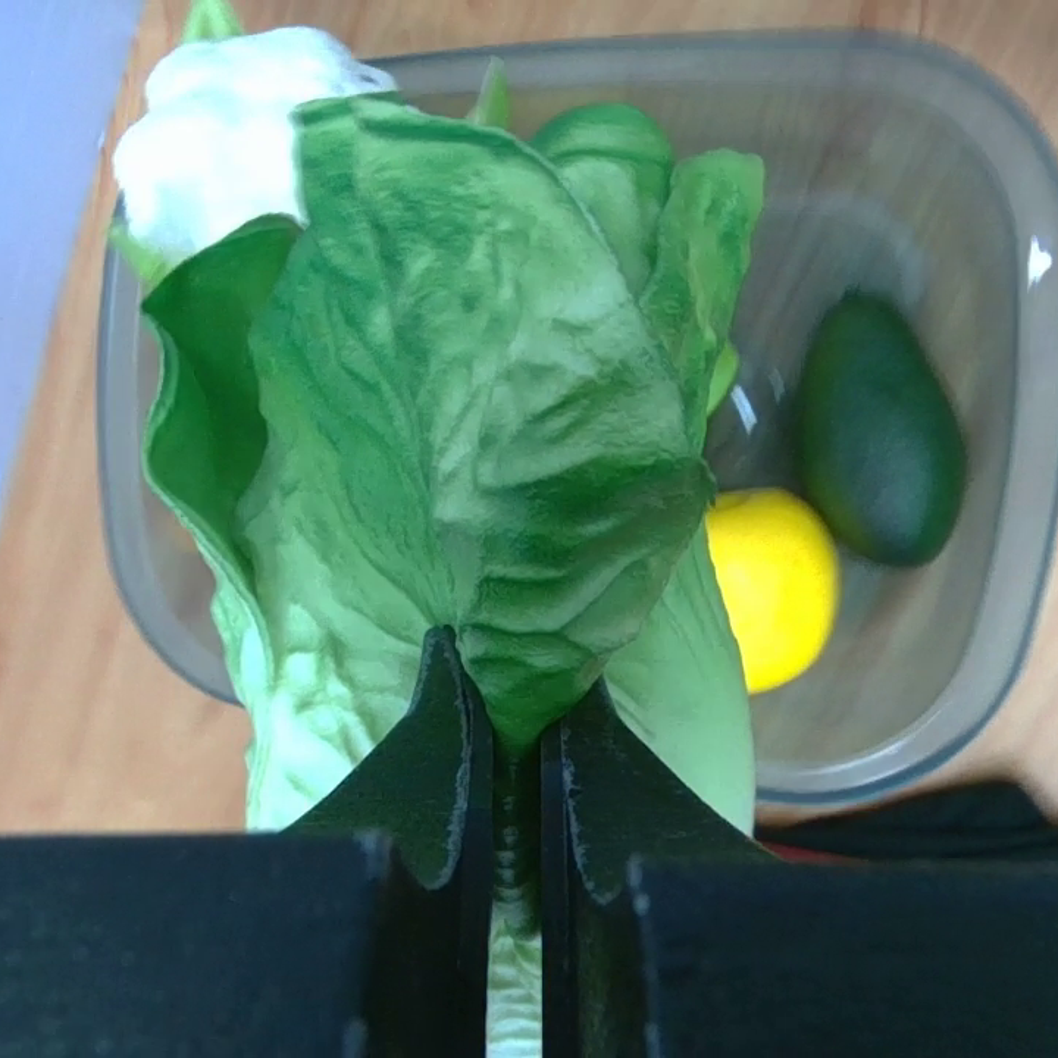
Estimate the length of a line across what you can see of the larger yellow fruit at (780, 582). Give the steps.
Physical size ≈ 6.7 cm
Opposite edges: (755, 491), (806, 671)
Size in pixels = √((806 - 755)² + (671 - 491)²) = 187 px
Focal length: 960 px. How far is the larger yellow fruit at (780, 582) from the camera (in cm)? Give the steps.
Distance from the camera = focal length · physical size / size in pixels = 960 · 6.7 / 187 = 34.4 cm
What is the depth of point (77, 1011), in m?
0.030
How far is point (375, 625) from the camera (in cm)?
12.9
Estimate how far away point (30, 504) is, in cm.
52.9
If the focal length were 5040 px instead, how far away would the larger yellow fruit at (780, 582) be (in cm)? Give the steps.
Distance from the camera = focal length · physical size / size in pixels = 5040 · 6.7 / 187 = 180.6 cm
